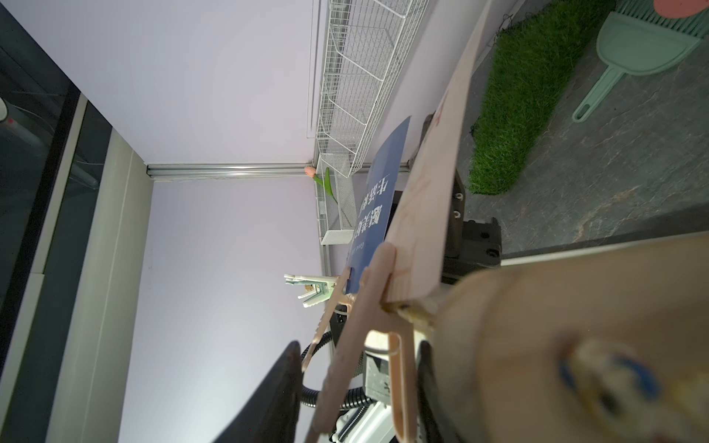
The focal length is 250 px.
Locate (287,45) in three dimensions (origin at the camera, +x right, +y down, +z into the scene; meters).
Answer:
(-0.153, -0.346, 0.544)

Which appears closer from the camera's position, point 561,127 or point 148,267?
point 561,127

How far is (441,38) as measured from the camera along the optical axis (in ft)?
1.907

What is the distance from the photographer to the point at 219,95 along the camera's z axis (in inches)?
25.37

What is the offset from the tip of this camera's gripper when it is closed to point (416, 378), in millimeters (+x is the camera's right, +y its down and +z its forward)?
(20, 3, -8)

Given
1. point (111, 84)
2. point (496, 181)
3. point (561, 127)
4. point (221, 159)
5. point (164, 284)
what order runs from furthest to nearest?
1. point (221, 159)
2. point (164, 284)
3. point (111, 84)
4. point (496, 181)
5. point (561, 127)

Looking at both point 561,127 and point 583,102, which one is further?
point 561,127

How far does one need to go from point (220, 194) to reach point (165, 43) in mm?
483

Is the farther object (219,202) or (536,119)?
(219,202)

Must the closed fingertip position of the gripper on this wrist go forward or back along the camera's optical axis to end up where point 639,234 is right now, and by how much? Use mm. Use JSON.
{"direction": "forward", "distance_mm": 260}

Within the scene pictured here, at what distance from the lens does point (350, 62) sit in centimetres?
58.0

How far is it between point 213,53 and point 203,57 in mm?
29

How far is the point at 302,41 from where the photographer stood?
53.9cm

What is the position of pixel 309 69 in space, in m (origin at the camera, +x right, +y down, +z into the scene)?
(-0.115, -0.330, 0.602)

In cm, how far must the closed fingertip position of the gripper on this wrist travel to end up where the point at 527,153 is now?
55.7

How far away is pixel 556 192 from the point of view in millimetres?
463

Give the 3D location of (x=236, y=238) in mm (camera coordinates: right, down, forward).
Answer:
(-416, 74, 858)

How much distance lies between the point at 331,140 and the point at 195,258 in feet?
1.897

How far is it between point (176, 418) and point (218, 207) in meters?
0.579

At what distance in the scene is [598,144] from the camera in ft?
1.297

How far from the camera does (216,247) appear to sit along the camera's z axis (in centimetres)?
83.7

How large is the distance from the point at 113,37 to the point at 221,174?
0.466 meters

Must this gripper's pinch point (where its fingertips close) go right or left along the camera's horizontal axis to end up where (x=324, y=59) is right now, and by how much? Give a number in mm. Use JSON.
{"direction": "left", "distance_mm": 75}

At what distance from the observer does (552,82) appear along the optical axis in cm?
42.6

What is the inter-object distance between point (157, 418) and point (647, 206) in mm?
1110

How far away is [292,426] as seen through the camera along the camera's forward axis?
8.2cm

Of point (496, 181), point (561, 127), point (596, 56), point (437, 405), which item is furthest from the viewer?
point (496, 181)
